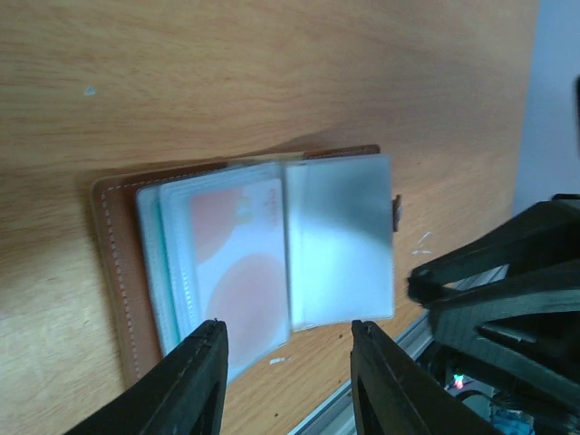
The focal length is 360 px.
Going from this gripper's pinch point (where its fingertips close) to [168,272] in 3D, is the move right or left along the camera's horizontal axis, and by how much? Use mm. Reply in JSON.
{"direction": "left", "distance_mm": 45}

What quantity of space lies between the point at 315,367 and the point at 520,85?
522mm

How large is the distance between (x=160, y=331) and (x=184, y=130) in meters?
0.078

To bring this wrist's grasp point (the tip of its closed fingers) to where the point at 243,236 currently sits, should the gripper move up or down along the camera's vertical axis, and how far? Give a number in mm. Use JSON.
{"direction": "up", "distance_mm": 24}

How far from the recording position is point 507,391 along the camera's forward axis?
37.4cm

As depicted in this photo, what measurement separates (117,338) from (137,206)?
5.2cm

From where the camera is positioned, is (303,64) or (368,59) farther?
(368,59)

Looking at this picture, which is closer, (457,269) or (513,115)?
(457,269)

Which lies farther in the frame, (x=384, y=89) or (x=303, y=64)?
(x=384, y=89)

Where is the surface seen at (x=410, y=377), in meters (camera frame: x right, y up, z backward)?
(0.022, -0.030, -0.064)

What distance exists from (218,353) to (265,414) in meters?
0.139

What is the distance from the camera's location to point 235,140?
159 mm

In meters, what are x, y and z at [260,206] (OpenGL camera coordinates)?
(-0.012, 0.004, -0.161)

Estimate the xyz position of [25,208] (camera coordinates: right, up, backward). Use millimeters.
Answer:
(-79, 2, -106)

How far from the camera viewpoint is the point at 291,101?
0.595 ft

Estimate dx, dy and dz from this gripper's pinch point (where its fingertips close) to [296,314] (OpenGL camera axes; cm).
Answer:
(0.5, -2.1, -9.9)

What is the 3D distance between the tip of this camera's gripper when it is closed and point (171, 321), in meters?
0.060

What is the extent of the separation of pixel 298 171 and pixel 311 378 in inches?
5.61

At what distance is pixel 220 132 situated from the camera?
0.501 feet

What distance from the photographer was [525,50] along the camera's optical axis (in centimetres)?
50.7

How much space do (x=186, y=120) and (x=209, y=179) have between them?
25 millimetres

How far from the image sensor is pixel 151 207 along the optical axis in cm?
12.3

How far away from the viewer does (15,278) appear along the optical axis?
0.352 ft

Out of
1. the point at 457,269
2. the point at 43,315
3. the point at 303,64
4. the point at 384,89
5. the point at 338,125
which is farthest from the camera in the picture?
the point at 384,89

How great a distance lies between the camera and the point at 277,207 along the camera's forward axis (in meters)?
0.171

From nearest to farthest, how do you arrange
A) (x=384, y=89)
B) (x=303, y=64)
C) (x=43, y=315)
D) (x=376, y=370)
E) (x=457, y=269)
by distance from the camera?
(x=376, y=370)
(x=43, y=315)
(x=457, y=269)
(x=303, y=64)
(x=384, y=89)

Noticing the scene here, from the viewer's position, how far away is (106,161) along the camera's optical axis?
0.121 meters
